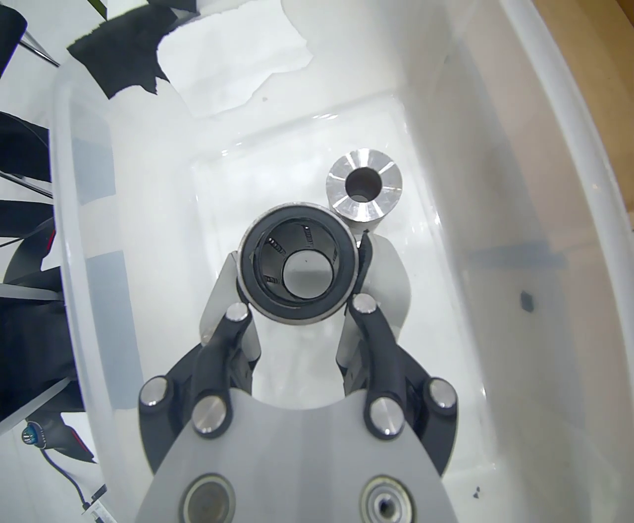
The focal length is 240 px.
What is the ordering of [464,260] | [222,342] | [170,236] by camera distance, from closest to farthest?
[222,342], [464,260], [170,236]

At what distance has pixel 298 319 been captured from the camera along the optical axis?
0.313 feet

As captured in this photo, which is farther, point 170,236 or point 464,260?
point 170,236

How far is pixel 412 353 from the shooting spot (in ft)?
0.523

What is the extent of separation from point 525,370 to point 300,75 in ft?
0.667

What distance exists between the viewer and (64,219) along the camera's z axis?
0.092 metres

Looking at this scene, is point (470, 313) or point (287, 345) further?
point (287, 345)

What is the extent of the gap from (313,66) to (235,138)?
0.260ft

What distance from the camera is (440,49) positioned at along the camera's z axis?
112 millimetres

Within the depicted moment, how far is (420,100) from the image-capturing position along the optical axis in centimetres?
14.8

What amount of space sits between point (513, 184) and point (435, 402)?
9.1cm

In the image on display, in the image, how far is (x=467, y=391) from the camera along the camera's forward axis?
152 mm

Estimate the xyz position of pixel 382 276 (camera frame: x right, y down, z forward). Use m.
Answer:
(0.030, 0.010, 0.098)

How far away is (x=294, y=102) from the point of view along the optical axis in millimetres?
158

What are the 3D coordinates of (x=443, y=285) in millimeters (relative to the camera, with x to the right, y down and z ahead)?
(90, 22, 157)

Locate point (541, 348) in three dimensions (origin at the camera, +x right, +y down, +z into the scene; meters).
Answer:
(0.104, 0.043, 0.099)

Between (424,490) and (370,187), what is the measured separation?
115mm

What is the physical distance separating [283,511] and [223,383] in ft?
0.105

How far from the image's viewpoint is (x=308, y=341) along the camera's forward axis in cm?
17.3

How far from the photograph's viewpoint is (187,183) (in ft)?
0.617

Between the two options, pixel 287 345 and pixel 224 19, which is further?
pixel 287 345

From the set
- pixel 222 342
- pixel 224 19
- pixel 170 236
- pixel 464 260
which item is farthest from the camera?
pixel 170 236

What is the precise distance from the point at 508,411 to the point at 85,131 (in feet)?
0.914
